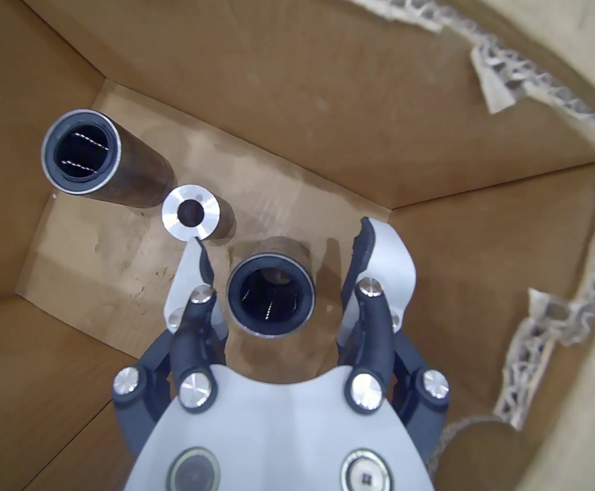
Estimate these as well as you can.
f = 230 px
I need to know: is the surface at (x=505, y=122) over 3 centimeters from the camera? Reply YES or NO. YES
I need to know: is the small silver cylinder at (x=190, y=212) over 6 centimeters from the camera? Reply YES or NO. YES
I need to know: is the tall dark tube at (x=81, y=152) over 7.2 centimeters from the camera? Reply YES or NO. YES
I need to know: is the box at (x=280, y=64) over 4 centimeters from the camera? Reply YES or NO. YES
